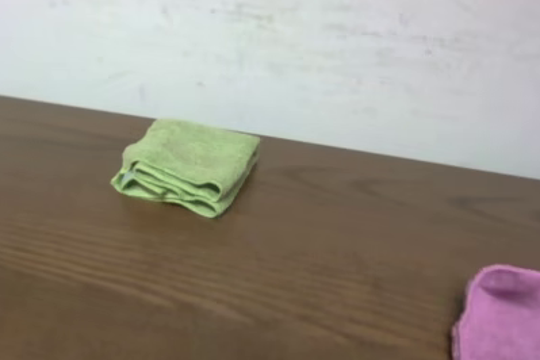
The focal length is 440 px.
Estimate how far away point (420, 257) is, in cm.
41.0
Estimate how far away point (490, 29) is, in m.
0.521
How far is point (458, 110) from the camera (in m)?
0.571
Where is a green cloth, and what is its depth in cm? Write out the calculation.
Location: (191, 160)
Edge pixels: (126, 148), (242, 179)
Span in pixels = √((242 − 126)² + (179 − 148)²) = 120 px
Real span ≈ 13.0 cm
Depth = focal length × real span / span in pixels = 440 × 13.0 / 120 = 47.7 cm
